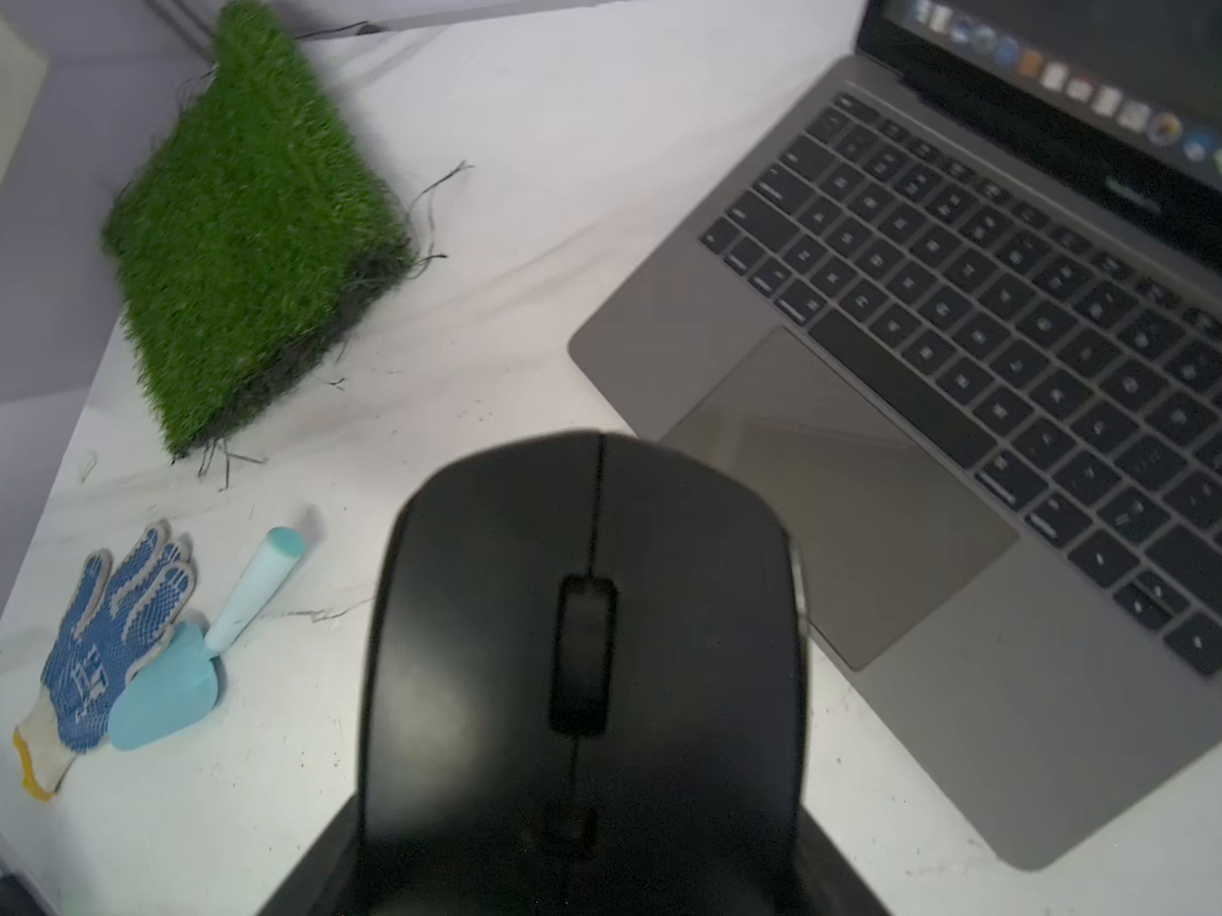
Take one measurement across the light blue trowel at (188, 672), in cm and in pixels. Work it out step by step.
True size: about 19.8 cm
Edge pixels: (126, 749), (300, 537)
Size in the image = sqrt((300 - 126)^2 + (749 - 537)^2) = 274 px
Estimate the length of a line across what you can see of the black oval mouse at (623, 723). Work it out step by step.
True size: about 5.4 cm
Edge pixels: (362, 722), (805, 725)
Size in the image = sqrt((805 - 362)^2 + (725 - 722)^2) = 443 px
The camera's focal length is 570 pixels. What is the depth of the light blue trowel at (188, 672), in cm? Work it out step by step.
Depth = focal length * true size / size in the image = 570 * 19.8 / 274 = 41.2 cm
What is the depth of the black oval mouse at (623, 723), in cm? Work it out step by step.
Depth = focal length * true size / size in the image = 570 * 5.4 / 443 = 6.9 cm
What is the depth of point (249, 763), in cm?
38.3
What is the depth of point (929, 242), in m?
0.27
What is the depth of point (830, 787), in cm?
25.0
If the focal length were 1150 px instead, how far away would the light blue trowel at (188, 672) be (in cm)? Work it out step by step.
Depth = focal length * true size / size in the image = 1150 * 19.8 / 274 = 83.1 cm
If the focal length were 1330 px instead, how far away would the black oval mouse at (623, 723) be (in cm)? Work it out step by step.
Depth = focal length * true size / size in the image = 1330 * 5.4 / 443 = 16.2 cm
